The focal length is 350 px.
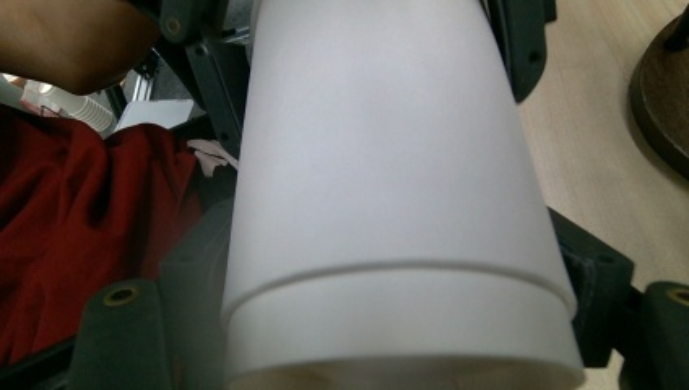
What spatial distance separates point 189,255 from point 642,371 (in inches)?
3.23

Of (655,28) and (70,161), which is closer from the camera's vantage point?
(655,28)

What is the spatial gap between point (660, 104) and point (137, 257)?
296mm

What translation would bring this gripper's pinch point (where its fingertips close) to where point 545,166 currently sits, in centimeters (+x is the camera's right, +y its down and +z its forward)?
(8.4, -2.0, 5.1)

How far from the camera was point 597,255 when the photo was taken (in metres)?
0.06

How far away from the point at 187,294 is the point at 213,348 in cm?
1.1

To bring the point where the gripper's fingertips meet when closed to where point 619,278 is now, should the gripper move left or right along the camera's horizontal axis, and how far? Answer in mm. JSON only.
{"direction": "right", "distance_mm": 40}

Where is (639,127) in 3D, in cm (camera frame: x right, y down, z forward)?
(13.1, -3.0, 15.6)

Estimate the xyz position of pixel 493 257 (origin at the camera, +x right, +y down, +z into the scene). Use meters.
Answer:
(0.021, 0.009, 0.051)

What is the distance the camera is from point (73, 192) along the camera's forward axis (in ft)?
0.80

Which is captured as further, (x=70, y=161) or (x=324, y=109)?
(x=70, y=161)

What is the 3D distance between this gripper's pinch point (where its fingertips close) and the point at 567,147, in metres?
0.11

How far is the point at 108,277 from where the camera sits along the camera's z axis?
0.21m

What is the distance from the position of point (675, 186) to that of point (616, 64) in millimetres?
67

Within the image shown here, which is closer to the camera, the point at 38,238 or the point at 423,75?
the point at 423,75

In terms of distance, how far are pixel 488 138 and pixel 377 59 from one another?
0.96 inches

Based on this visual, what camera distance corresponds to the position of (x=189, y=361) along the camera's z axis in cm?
6.0

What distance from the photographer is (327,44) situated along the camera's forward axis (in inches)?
2.70

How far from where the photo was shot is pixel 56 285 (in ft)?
0.65

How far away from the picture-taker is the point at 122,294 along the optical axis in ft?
0.20

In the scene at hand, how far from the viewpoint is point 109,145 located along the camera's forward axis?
31.0cm

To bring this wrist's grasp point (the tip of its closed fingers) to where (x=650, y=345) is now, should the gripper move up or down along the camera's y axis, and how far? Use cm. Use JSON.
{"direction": "down", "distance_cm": 1.7}

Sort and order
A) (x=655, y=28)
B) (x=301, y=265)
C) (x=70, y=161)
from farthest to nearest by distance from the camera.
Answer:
(x=70, y=161)
(x=655, y=28)
(x=301, y=265)

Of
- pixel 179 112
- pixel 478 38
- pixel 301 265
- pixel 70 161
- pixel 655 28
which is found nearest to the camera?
pixel 301 265

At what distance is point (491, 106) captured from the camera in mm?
66

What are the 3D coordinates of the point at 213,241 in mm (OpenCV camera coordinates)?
(-26, 9, 71)

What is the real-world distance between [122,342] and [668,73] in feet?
0.70
